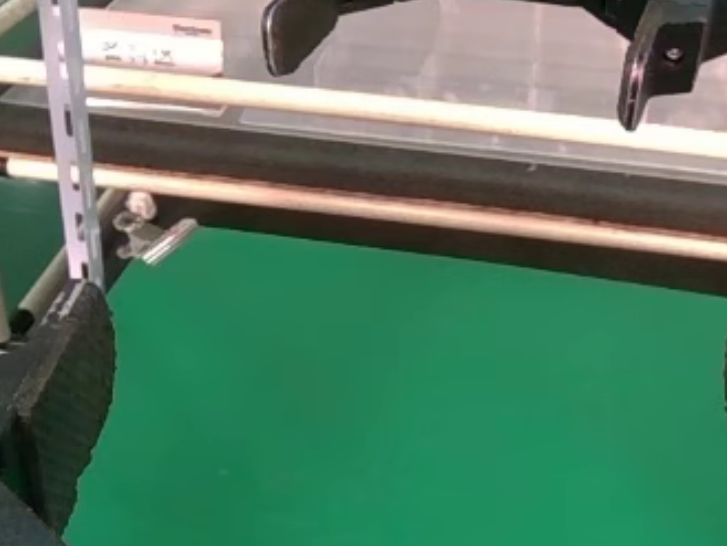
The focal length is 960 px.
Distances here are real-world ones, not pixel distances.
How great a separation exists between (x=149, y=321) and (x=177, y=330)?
2.3 centimetres

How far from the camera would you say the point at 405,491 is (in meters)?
0.595

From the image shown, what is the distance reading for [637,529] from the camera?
0.579 metres

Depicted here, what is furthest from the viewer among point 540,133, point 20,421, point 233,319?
point 540,133

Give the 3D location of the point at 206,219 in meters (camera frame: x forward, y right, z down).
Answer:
(1.026, -0.166, -0.056)

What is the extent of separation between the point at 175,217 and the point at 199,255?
0.827 ft

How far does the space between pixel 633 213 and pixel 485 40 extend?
338 millimetres

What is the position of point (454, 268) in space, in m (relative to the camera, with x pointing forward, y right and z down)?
(0.798, 0.075, -0.004)

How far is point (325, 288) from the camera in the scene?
0.763m

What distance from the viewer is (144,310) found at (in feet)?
2.392

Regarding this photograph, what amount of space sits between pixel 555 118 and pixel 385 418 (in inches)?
16.22

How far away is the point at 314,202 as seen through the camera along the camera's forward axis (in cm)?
99.1

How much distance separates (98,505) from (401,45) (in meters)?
0.731

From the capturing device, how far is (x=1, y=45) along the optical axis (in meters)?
1.118

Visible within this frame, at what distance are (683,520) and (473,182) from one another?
45.9 centimetres

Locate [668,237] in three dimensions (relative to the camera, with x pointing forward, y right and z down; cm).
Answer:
(95.4, 30.4, -3.5)

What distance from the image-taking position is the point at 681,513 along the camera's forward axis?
0.589 m

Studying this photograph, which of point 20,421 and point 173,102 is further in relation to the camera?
point 173,102

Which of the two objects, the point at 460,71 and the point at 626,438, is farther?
the point at 460,71

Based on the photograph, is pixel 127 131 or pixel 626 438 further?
pixel 127 131

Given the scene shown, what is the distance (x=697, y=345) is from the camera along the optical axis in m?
0.726

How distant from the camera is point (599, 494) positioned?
0.600 meters

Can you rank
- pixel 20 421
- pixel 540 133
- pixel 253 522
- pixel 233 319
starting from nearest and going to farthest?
pixel 20 421 → pixel 253 522 → pixel 233 319 → pixel 540 133
